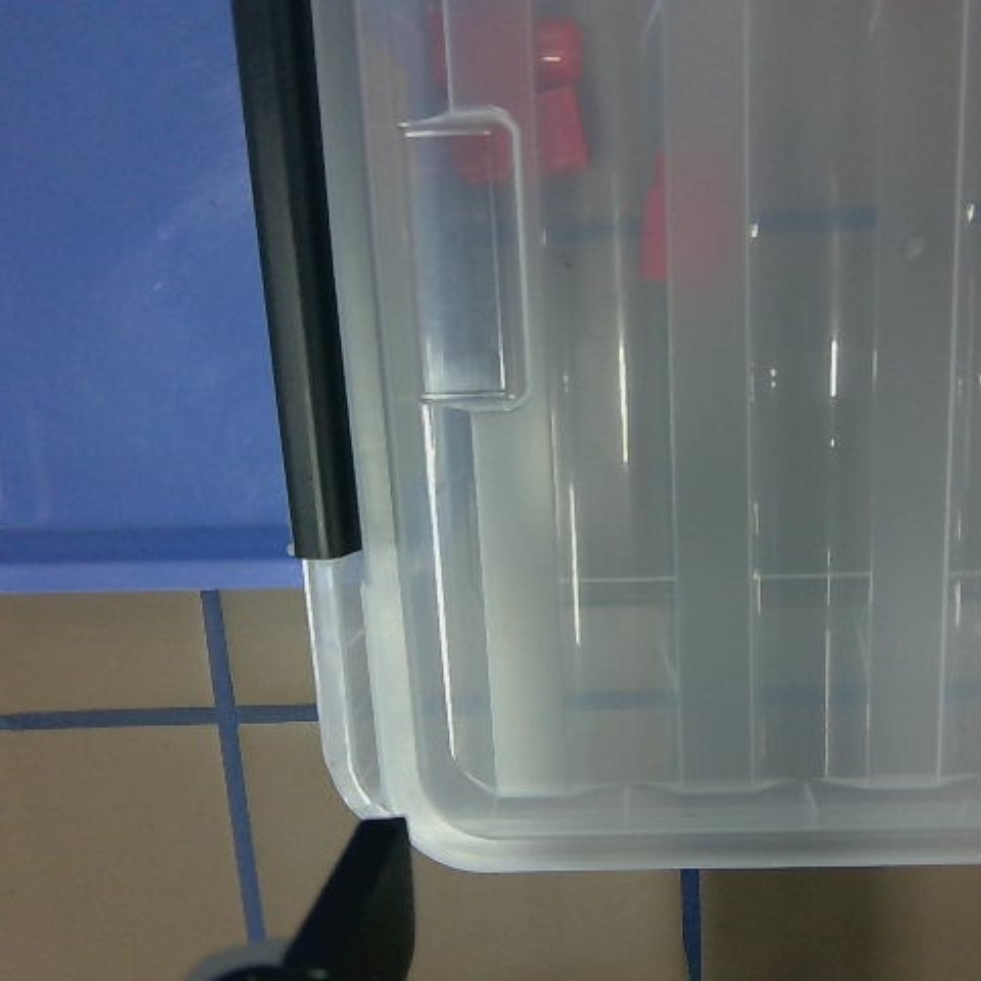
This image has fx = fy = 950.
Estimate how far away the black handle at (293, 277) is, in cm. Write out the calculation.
True size ≈ 1.8 cm
Edges: (264, 281), (331, 274)
Size in the image = √((331 − 264)² + (281 − 274)²) = 67 px
Depth = focal length × true size ÷ size in the image = 950 × 1.8 ÷ 67 = 25.5 cm
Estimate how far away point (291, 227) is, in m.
0.250
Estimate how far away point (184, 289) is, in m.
0.428
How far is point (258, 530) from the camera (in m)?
0.447
